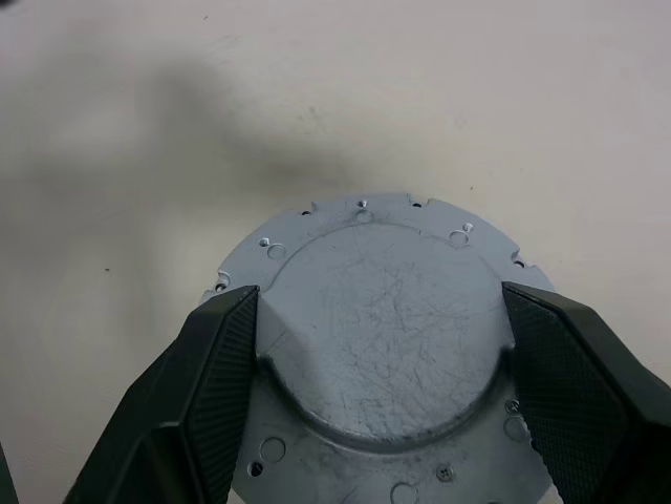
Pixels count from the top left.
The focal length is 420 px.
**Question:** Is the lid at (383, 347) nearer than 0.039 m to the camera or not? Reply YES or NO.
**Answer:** NO.

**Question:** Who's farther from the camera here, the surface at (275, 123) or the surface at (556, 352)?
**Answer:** The surface at (275, 123) is the farther one.

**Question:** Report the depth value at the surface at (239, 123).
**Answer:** I'd say 0.180 m.

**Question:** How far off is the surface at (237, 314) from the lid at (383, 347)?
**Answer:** About 0.032 m, straight-line.

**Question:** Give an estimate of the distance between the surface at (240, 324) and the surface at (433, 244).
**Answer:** Roughly 0.052 m in a straight line.

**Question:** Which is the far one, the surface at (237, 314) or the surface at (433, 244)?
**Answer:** I'd go with the surface at (433, 244).

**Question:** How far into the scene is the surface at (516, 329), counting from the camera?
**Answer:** That's 0.089 m.

